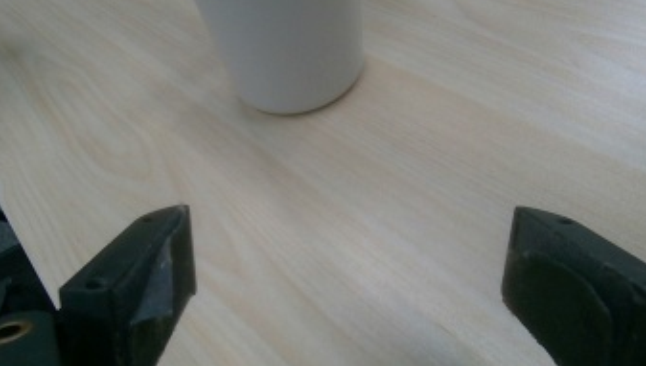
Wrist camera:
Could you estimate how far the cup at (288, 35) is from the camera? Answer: About 17.0cm.
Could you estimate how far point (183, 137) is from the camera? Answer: About 21.4cm.
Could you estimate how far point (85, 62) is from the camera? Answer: About 27.7cm.
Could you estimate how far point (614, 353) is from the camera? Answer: About 6.8cm.
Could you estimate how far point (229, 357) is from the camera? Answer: About 14.2cm.
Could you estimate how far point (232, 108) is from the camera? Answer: About 22.1cm.
